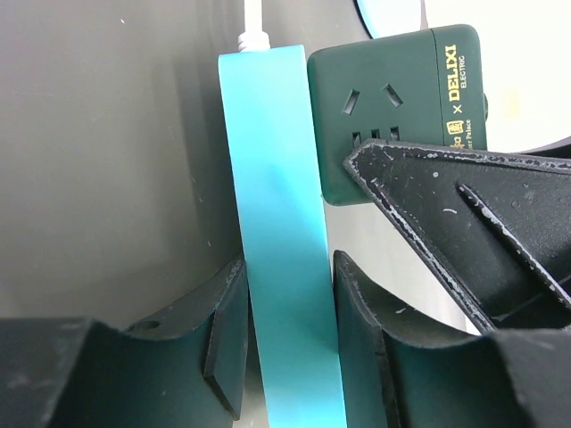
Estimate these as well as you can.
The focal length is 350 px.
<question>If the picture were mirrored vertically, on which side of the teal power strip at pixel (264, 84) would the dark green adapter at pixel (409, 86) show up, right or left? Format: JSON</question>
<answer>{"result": "right"}</answer>
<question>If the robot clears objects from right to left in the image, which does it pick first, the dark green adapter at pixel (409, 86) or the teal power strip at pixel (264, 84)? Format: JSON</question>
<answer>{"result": "the dark green adapter"}</answer>
